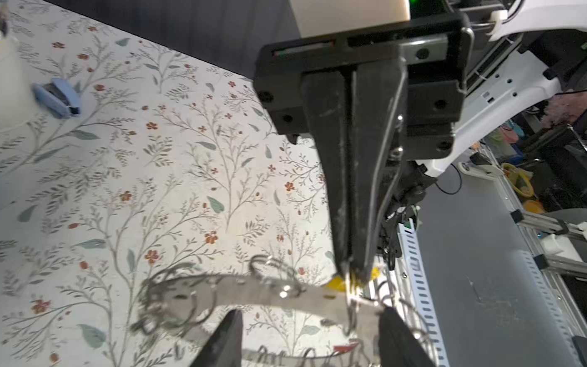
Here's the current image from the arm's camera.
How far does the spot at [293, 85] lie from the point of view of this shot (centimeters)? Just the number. 13.1
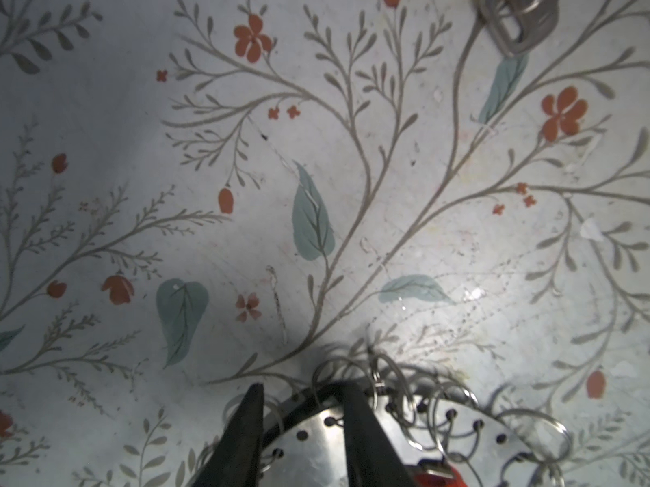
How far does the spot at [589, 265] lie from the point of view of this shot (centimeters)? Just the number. 10.7
